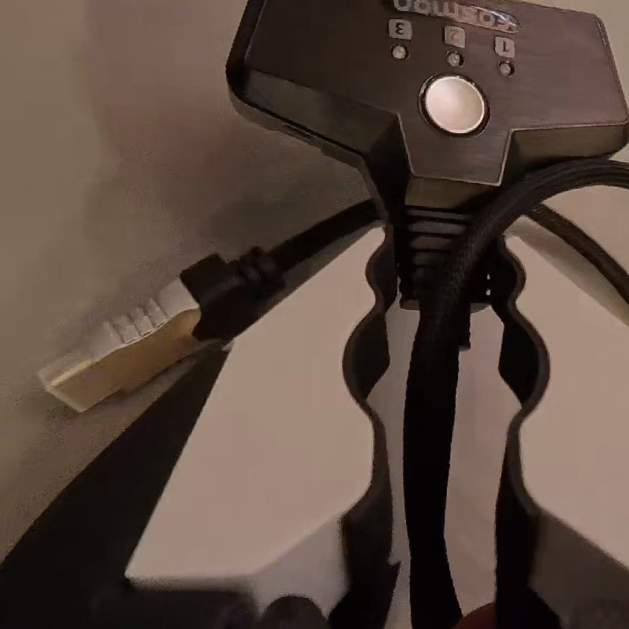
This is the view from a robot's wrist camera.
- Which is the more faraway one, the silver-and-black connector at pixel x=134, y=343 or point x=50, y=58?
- point x=50, y=58
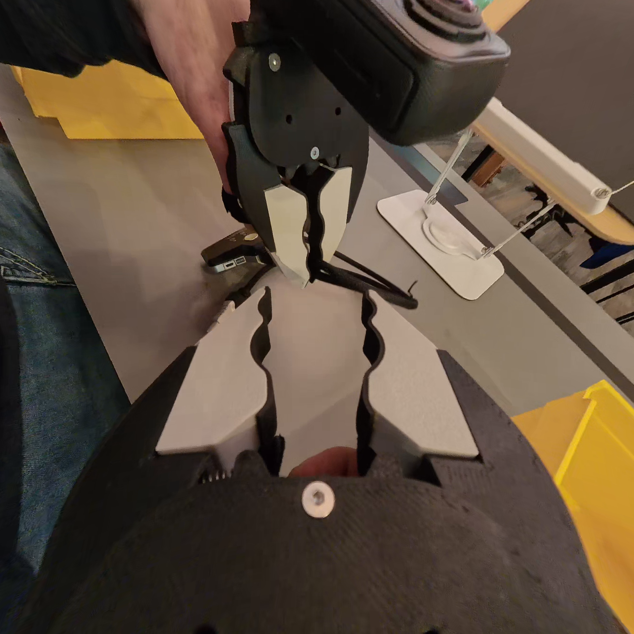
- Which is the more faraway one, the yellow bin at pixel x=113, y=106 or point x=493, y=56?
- the yellow bin at pixel x=113, y=106
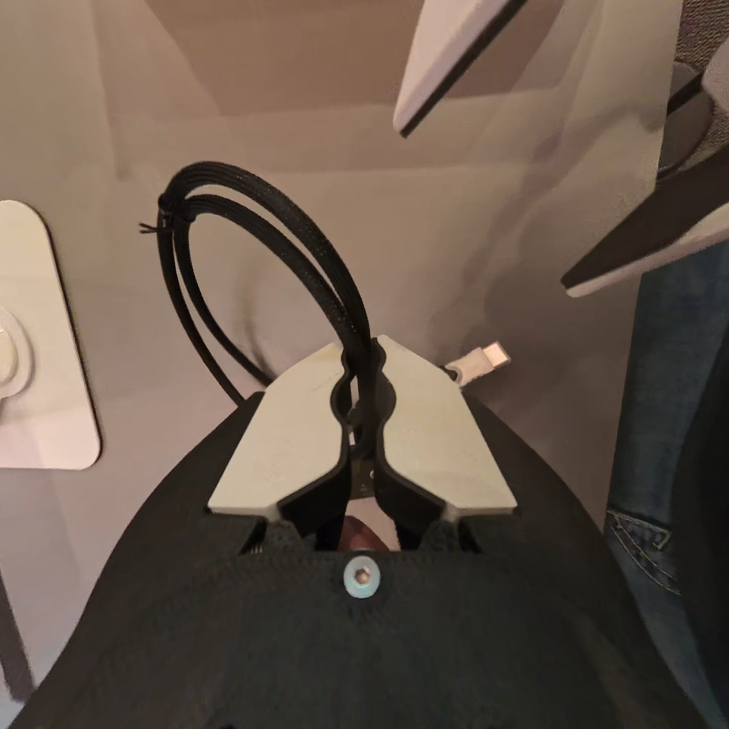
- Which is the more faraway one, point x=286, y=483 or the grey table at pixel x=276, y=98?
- the grey table at pixel x=276, y=98
